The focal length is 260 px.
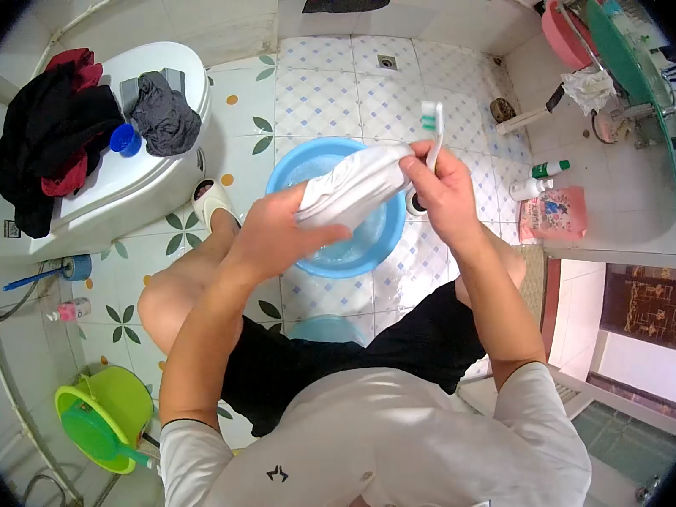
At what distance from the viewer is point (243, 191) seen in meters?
0.741

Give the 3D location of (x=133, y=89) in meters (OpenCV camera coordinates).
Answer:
(-0.328, -0.268, 0.255)

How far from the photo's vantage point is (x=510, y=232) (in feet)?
3.150

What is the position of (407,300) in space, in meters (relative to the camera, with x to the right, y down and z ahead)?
(0.241, 0.162, 0.861)

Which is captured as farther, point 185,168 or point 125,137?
point 185,168

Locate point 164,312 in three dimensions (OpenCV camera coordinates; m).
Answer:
(-0.222, 0.074, 0.272)

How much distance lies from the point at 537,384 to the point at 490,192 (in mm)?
915

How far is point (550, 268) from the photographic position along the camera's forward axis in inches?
40.13

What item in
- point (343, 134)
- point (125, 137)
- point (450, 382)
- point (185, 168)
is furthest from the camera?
point (343, 134)

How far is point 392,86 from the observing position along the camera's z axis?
2.788 ft

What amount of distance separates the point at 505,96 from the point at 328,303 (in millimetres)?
1382

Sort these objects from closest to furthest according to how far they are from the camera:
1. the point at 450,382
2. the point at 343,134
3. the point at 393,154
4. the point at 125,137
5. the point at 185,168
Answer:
the point at 393,154, the point at 125,137, the point at 450,382, the point at 185,168, the point at 343,134

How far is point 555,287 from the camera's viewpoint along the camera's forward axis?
1025 mm

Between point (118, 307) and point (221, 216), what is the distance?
20.14 inches

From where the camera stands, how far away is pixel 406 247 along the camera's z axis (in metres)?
0.871

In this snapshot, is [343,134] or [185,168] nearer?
[185,168]

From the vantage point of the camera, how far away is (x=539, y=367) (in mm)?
239

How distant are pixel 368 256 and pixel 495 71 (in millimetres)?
1261

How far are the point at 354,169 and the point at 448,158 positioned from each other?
3.93 inches

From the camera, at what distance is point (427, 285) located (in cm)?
87.3

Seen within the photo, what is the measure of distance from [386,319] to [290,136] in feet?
2.227

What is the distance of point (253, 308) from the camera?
74.2 cm
